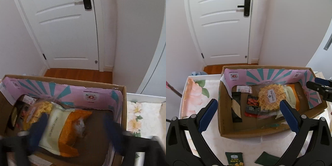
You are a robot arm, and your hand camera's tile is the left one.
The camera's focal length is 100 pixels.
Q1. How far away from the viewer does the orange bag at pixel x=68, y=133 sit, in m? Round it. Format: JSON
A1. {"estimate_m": 0.16}

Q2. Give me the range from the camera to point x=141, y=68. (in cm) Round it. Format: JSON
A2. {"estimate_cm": 22}

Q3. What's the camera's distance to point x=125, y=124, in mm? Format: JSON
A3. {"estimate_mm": 114}

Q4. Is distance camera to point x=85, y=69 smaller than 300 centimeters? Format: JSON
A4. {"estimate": true}

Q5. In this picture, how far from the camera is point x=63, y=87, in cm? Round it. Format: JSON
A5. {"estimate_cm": 18}

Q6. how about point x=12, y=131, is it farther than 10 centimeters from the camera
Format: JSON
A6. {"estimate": true}

